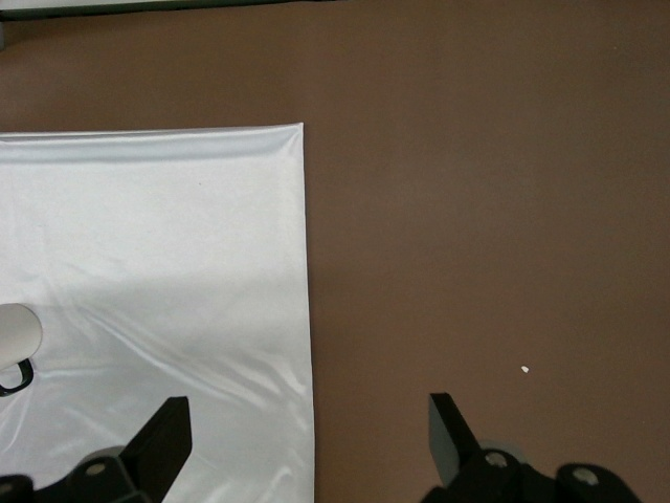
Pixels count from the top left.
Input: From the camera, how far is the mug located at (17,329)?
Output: 23 inches
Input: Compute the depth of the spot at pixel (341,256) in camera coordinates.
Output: 22 inches
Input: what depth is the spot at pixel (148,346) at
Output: 23 inches
